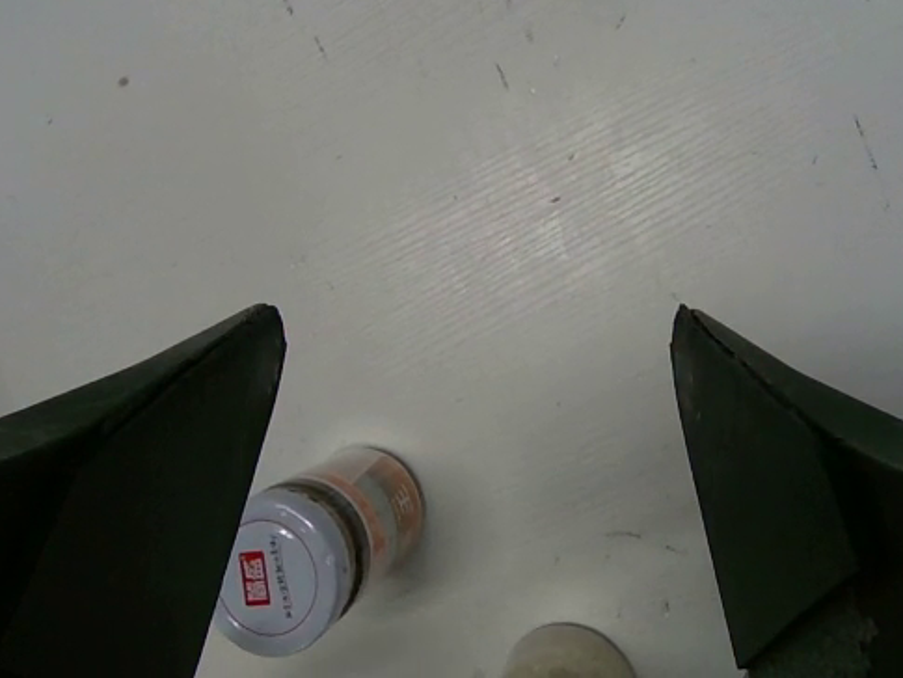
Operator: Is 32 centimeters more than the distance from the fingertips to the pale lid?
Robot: Yes
